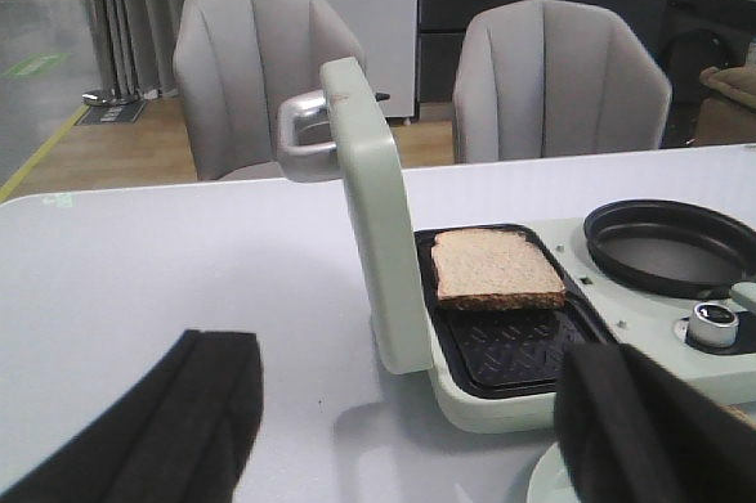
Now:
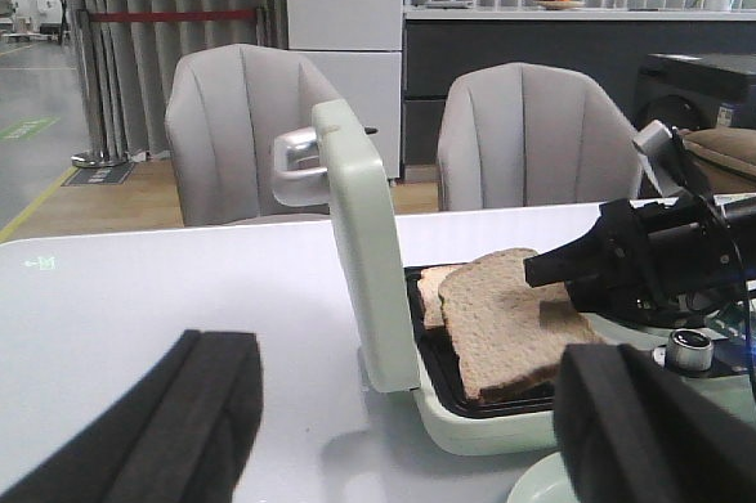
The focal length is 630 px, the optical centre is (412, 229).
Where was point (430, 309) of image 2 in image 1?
[444, 279]
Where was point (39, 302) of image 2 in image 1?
[49, 263]
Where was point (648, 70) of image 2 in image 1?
[677, 1]
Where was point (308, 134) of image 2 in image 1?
[317, 99]
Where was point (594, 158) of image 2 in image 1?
[617, 102]
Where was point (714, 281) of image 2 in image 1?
moved
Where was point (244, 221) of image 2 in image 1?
[255, 170]
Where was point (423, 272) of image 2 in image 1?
[436, 236]
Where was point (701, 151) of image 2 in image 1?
[729, 91]
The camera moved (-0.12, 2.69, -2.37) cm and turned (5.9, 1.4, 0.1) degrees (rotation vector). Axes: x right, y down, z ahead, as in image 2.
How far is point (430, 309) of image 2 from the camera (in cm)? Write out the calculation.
Match in image 1: (444, 279)
Lens distortion: small
Without the rotation = (444, 279) rotated by (-5.9, -1.4, -0.1) degrees = (429, 345)
Parallax in y = 345 − 309 = 36 px
Pixels from centre = 345 − 229 = 116 px
Depth = (focal length × move down − pixels from centre × move ahead) / parallax = (630 × 2.69 − 116 × (-2.37)) / 36 = (1694.7 − (-274.92)) / 36 = 1969.62 / 36 = 54.7 cm
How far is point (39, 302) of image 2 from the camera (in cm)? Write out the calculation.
Match in image 1: (49, 263)
Lens distortion: small
Without the rotation = (49, 263) rotated by (-5.9, -1.4, -0.1) degrees = (24, 330)
Parallax in y = 330 − 302 = 28 px
Pixels from centre = 330 − 229 = 101 px
Depth = (focal length × move down − pixels from centre × move ahead) / parallax = (630 × 2.69 − 101 × (-2.37)) / 28 = (1694.7 − (-239.37)) / 28 = 1934.07 / 28 = 69.1 cm
